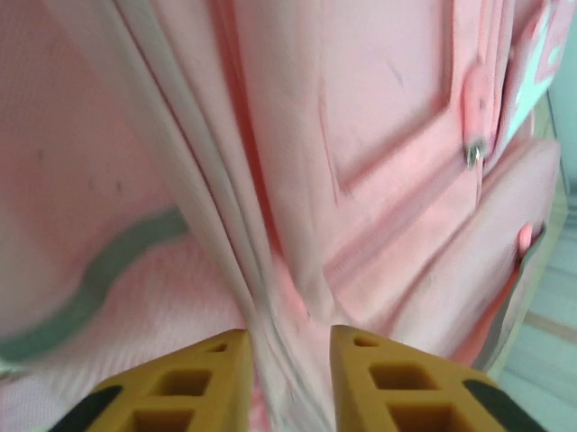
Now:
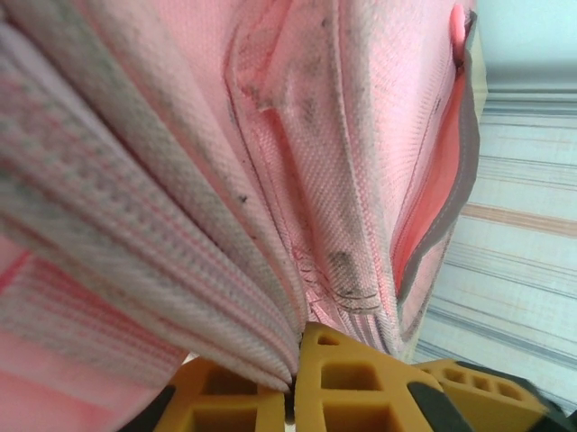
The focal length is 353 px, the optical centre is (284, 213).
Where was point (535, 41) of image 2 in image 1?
out of view
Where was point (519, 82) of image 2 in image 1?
out of view
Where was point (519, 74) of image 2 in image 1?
out of view
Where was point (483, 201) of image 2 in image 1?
[556, 315]
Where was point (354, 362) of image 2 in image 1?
on the gripper
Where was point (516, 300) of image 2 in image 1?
out of view
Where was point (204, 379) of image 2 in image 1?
on the gripper
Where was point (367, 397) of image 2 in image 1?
on the gripper
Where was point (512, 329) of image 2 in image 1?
out of view
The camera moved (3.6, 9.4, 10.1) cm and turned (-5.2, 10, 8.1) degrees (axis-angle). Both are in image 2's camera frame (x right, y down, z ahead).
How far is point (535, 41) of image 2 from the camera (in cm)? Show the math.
Match in image 1: out of view, so can't triangulate
Estimated depth ≈ 64.3 cm
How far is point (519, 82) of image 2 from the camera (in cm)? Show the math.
Match in image 1: out of view, so can't triangulate
Estimated depth ≈ 72.6 cm
